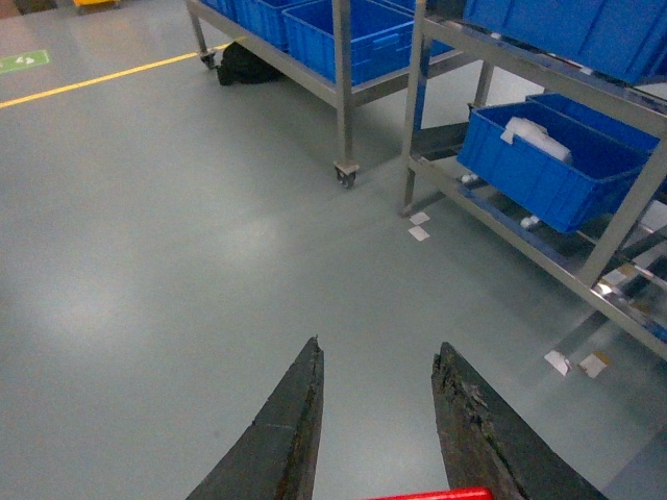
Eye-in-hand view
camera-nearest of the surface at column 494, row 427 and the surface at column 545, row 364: The surface at column 494, row 427
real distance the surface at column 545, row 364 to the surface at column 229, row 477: 1247 mm
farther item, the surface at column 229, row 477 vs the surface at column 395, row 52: The surface at column 395, row 52
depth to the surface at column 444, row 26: 1008 mm
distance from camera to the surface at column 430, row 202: 1594 mm
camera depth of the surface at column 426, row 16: 1044 mm
